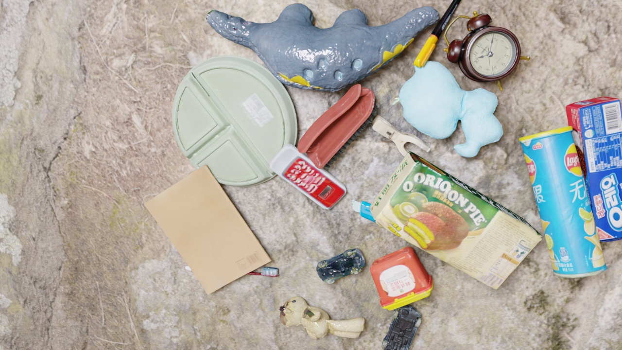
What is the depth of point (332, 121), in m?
0.68
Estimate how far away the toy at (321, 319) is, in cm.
81.2
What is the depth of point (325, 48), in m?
0.64
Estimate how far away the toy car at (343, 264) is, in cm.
78.9
